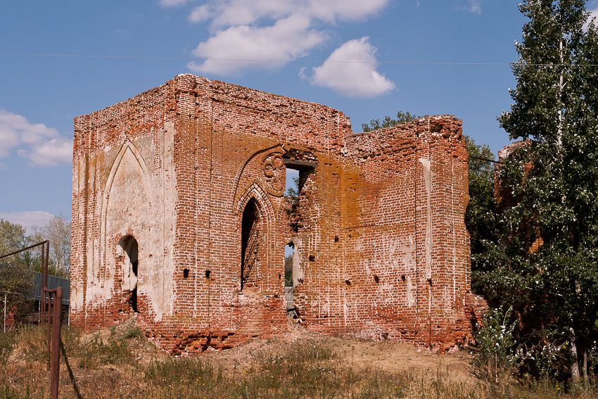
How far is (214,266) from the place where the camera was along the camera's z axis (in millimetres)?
15570

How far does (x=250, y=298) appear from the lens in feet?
53.0

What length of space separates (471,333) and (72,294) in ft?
30.9

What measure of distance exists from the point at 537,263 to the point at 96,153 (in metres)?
10.5

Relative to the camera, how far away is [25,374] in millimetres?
12953

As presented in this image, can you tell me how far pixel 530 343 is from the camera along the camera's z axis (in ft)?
49.9

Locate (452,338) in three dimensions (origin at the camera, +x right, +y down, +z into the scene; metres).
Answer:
(3.11, 2.83, 15.14)

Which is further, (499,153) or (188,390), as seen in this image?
(499,153)

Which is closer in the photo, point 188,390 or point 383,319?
point 188,390

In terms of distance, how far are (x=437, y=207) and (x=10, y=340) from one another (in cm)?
916

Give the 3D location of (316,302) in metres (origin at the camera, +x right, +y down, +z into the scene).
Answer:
(0.39, 2.35, 17.03)

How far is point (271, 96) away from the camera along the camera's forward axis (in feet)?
56.1

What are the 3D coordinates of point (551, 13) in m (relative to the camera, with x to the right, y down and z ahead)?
(4.90, -3.61, 14.46)

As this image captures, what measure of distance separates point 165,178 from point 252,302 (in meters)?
3.26

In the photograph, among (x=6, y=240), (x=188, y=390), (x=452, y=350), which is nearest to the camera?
(x=188, y=390)

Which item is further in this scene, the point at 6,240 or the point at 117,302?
the point at 6,240

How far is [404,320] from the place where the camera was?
1590 cm

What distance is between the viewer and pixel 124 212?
16.9 metres

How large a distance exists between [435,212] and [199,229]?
4.96 meters

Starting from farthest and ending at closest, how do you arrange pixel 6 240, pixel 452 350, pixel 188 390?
pixel 6 240
pixel 452 350
pixel 188 390

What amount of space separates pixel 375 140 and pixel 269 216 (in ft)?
9.97

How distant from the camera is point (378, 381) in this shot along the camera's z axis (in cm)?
1288

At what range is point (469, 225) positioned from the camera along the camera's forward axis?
53.0ft
